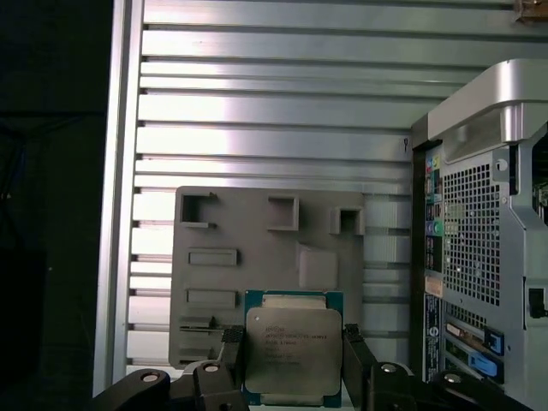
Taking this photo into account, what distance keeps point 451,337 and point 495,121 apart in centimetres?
22.1

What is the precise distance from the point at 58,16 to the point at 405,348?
1563 mm

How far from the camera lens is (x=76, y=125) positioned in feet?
4.083

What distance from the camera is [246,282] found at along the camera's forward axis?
0.388 m

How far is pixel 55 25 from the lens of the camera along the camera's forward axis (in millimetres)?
1257

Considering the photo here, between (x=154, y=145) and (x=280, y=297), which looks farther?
(x=154, y=145)

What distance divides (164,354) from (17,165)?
1.154m

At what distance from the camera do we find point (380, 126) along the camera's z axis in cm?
40.4

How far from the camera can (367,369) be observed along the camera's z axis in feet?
0.382

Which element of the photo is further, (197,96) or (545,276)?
(197,96)

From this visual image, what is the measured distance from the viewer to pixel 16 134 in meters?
1.132

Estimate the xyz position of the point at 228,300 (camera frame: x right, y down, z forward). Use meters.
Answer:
(-0.049, 0.102, 0.376)

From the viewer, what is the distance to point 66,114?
1215mm

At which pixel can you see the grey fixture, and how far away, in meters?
(248, 248), 0.390 meters

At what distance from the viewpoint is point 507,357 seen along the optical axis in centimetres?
24.0

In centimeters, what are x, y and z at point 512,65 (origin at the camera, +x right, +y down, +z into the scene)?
(16.7, -10.0, 23.4)

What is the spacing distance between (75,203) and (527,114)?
1344 mm

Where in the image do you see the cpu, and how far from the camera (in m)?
(292,349), 0.149 m

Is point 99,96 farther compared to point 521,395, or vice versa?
point 99,96
